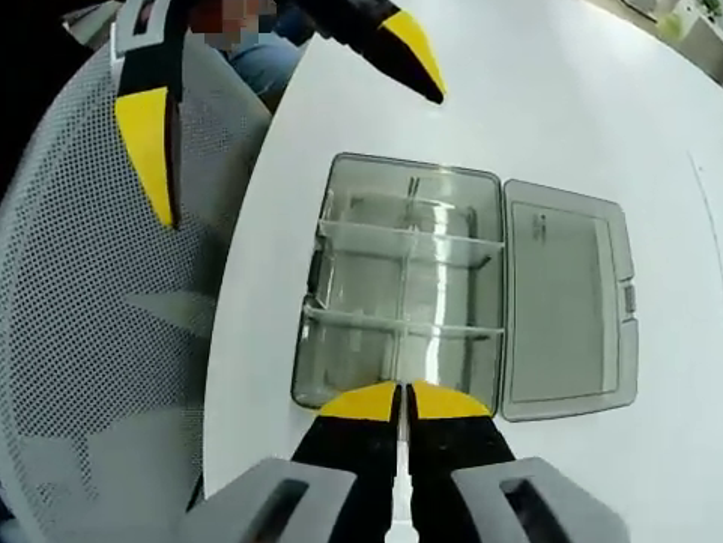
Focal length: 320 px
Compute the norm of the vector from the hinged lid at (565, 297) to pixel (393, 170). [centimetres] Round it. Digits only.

15

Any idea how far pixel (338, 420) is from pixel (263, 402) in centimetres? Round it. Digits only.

14

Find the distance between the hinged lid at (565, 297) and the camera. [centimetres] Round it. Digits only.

19

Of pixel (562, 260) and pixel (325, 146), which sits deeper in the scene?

pixel (325, 146)

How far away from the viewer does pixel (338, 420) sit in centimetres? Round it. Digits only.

9

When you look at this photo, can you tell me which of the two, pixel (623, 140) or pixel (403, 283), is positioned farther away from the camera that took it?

pixel (623, 140)

